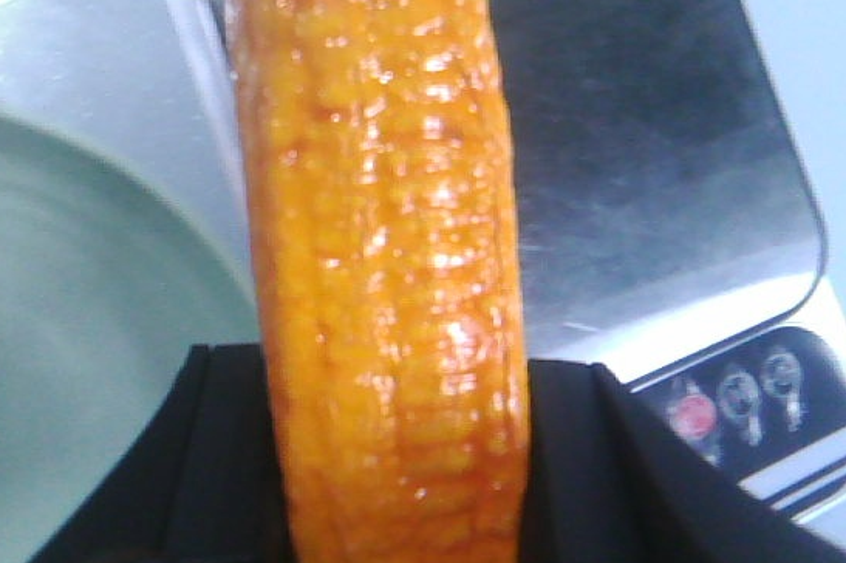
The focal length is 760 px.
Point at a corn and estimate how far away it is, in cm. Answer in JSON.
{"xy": [381, 238], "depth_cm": 9.0}
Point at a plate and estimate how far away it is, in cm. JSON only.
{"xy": [45, 365], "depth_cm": 18.6}
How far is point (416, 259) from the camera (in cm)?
9.1
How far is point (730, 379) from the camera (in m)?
0.207
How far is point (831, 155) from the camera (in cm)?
25.2
